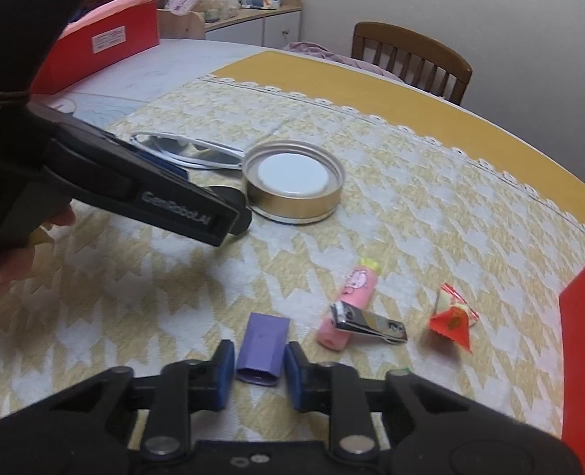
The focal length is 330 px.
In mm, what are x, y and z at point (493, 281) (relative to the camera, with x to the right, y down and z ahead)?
(159, 29, 224)

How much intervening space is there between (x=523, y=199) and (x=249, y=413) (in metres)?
0.364

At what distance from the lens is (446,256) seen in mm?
235

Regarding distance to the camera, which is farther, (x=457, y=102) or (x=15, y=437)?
(x=457, y=102)

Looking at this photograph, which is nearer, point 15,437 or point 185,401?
point 15,437

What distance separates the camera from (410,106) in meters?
0.428

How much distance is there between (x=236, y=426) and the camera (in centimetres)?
13.9

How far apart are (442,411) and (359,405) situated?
24 mm

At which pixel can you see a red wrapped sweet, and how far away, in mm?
[452,323], 169 mm

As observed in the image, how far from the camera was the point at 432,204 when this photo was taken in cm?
27.6

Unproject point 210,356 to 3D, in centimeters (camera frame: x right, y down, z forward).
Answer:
(-4.3, 6.2, 16.3)

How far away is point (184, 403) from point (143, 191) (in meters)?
0.078

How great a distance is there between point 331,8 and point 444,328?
1.217 metres

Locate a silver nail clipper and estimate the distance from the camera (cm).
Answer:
[373,326], 16.5 cm

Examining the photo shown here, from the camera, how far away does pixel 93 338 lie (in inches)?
6.22

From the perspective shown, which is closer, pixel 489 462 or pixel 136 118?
pixel 489 462

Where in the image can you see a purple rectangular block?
(264,347)

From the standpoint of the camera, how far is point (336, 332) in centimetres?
16.7

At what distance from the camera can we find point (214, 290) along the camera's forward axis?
0.192m

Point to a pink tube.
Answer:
[352, 300]

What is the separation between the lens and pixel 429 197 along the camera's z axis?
0.924 ft
